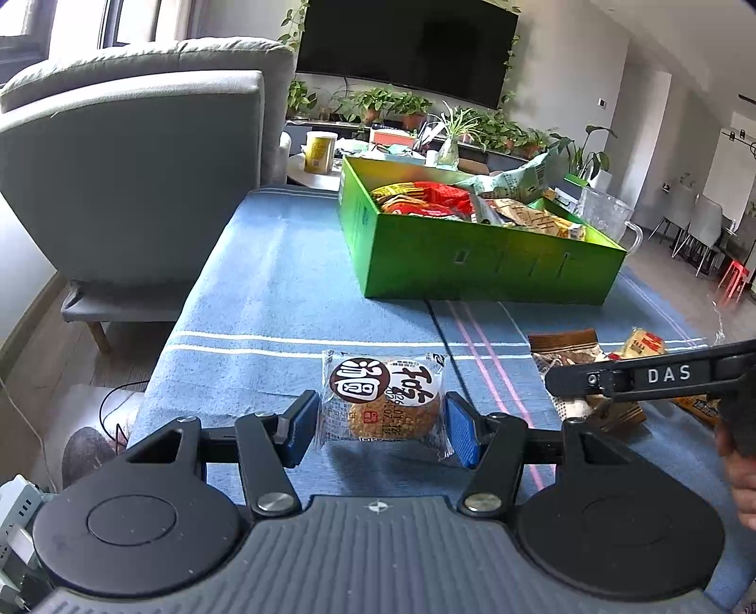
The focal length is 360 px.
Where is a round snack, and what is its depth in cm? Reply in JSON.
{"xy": [379, 418], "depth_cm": 13.2}
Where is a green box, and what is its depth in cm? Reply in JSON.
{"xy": [402, 256], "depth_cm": 25.6}
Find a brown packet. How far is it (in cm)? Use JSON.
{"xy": [562, 348], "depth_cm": 21.4}
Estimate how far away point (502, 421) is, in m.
0.10
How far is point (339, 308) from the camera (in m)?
0.26
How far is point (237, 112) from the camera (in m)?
0.40
